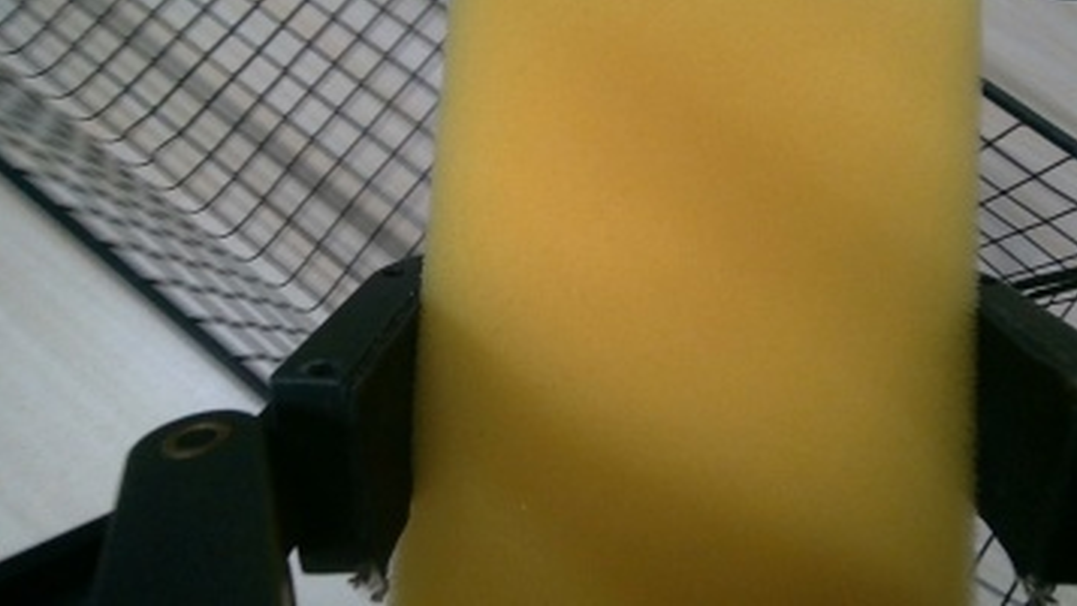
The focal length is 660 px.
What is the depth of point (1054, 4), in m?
0.231
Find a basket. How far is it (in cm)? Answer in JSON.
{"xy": [209, 19], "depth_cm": 23.1}
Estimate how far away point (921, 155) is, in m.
0.071
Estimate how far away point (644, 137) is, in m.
0.071
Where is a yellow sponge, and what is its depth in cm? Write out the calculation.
Pixel: (695, 417)
Edges: (428, 262), (974, 270)
Apparent size = √((974 - 428)² + (270 - 262)²) = 546 px
Real size ≈ 6.0 cm
Distance = focal length × real size / apparent size = 660 × 6.0 / 546 = 7.3 cm
